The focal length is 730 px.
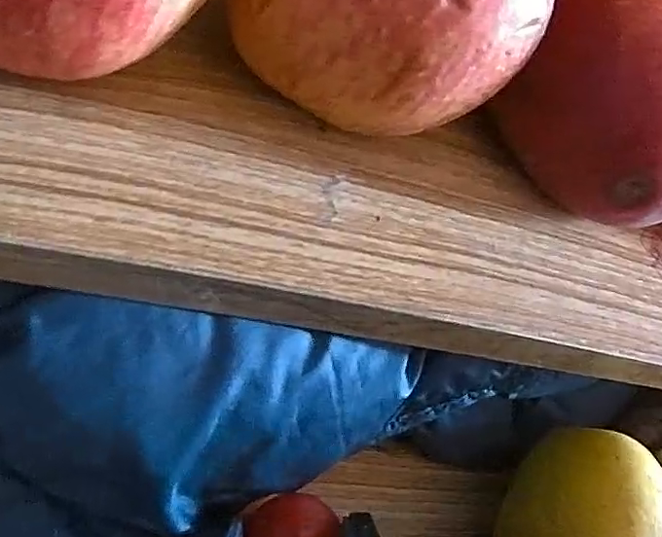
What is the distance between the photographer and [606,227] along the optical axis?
18.6 cm

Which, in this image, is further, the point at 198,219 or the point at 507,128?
the point at 507,128

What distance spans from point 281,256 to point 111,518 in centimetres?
6.0

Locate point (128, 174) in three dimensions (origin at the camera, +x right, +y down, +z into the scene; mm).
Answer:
(-35, -17, 123)

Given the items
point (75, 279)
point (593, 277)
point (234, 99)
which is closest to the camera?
point (75, 279)

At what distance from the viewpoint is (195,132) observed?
13.4 cm

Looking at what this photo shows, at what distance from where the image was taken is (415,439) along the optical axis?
0.631 feet

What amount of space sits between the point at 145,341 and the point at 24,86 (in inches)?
2.08

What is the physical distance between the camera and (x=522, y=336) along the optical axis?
0.486ft

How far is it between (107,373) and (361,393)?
0.054m

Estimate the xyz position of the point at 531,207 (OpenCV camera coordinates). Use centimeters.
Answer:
(4.9, -1.5, 17.2)

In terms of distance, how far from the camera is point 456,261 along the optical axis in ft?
0.490

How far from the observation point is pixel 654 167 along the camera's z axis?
152 mm

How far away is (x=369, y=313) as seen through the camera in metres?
0.135

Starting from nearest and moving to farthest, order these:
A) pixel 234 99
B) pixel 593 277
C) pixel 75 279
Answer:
1. pixel 75 279
2. pixel 234 99
3. pixel 593 277

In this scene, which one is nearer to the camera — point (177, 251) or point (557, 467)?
point (177, 251)

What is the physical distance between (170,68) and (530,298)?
9.0 centimetres

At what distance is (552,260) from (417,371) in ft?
0.137

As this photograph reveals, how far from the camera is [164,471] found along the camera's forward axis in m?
0.126

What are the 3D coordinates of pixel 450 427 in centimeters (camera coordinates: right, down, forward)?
(3.2, 4.2, 18.9)

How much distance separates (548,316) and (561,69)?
0.055 m

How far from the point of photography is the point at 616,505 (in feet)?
0.521

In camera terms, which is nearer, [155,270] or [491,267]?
[155,270]
